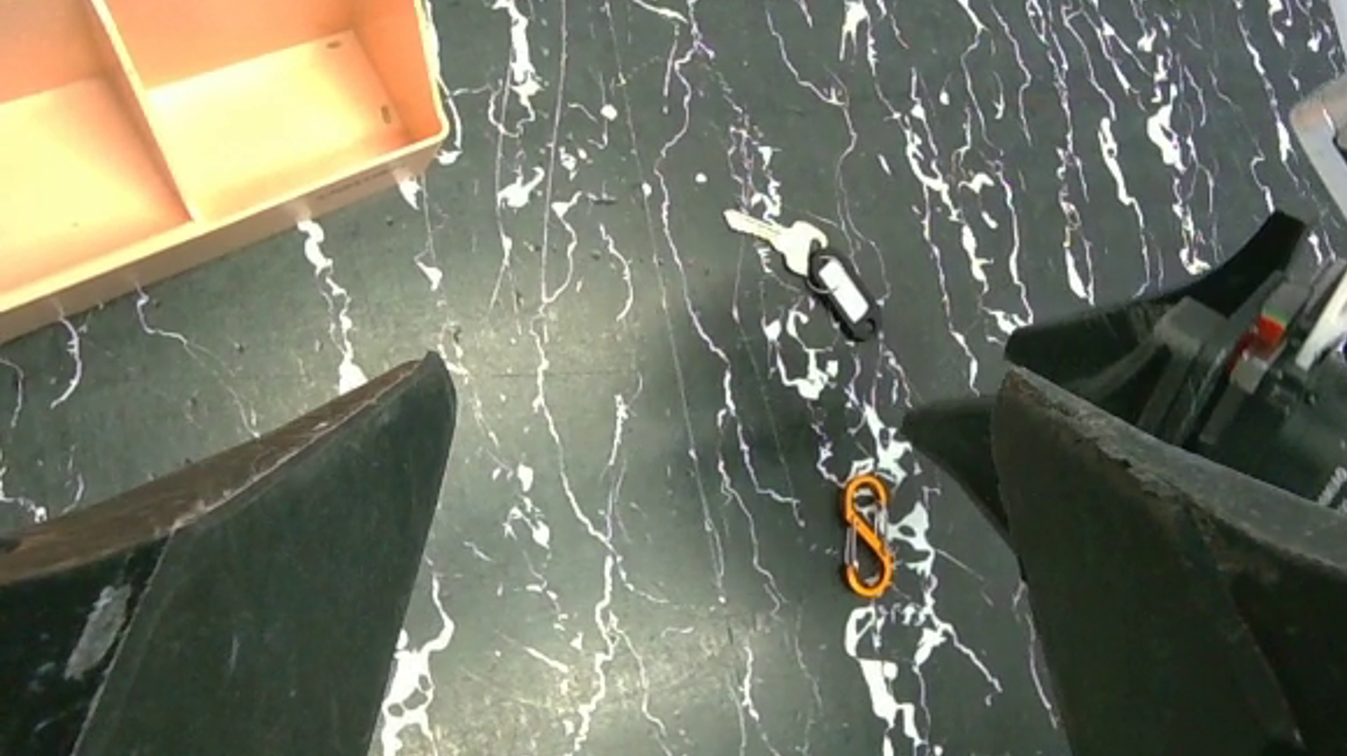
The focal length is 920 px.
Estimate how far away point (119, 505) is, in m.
0.087
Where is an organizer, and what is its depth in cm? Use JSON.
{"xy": [219, 89], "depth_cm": 31.7}
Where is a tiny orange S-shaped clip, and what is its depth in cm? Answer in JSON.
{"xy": [866, 496], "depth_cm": 40.7}
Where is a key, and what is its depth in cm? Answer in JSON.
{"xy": [794, 240], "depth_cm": 41.6}
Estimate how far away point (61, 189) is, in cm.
27.4
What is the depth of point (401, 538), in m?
0.127
